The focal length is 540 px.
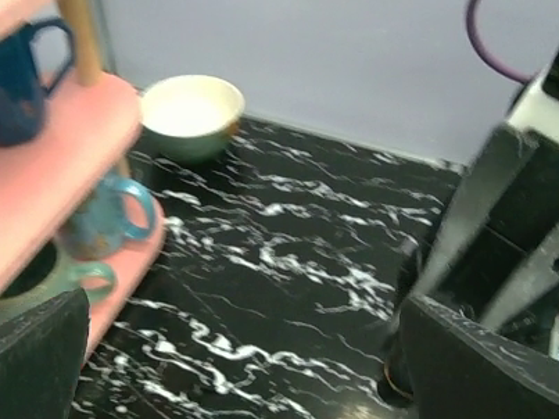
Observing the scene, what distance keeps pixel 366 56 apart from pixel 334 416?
530mm

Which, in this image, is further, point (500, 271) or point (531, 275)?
point (500, 271)

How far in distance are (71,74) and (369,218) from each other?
0.41 metres

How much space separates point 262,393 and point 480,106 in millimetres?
531

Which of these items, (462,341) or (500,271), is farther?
(500,271)

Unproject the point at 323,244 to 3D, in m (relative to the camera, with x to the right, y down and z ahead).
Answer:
(0.055, 0.045, 0.691)

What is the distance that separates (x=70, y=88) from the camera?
584mm

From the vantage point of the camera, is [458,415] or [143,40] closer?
[458,415]

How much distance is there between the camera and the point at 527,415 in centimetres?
8.3

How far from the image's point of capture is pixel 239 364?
565 millimetres

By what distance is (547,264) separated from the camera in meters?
0.25

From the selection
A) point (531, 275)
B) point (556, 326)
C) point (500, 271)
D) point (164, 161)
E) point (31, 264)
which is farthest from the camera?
point (164, 161)

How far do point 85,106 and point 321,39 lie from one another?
40.7 cm

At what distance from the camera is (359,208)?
73.9 cm

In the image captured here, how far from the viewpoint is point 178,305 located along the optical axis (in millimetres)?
616

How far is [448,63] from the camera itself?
78.7cm

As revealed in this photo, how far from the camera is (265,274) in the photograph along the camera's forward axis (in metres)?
0.65

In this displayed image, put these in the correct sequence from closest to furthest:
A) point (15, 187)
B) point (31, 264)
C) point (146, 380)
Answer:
point (15, 187), point (31, 264), point (146, 380)

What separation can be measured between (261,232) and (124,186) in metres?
0.20

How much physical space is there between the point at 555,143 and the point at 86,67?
471 mm

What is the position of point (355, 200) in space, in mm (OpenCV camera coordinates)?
(103, -12, 750)

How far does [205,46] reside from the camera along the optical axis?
0.92m

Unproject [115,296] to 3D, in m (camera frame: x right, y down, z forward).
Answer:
(-0.182, 0.096, 0.588)
